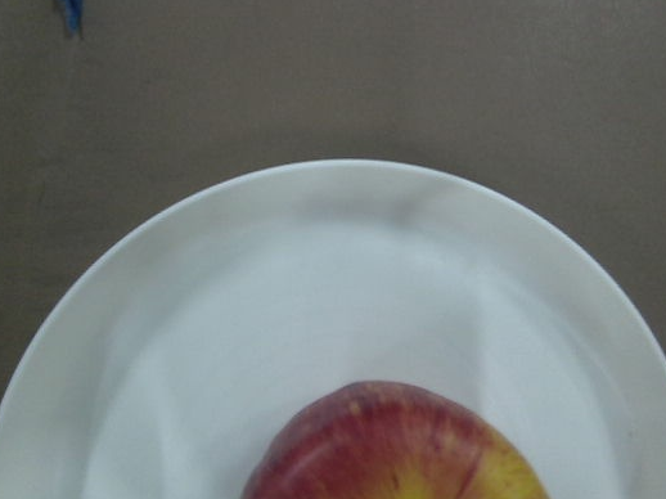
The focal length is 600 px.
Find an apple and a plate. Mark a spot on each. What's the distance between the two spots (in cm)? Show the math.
Apple: pixel (396, 468), depth ≈ 13.3 cm
Plate: pixel (309, 287), depth ≈ 17.3 cm
Difference in the image plane ≈ 4.2 cm
Depth difference = 17.3 - 13.3 = 4.0 cm
Distance = √(difference in the image plane² + depth difference²) = √(4.2² + 4.0²) = 5.8 cm
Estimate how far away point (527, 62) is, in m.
0.19
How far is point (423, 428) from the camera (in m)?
0.14
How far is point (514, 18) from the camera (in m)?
0.19
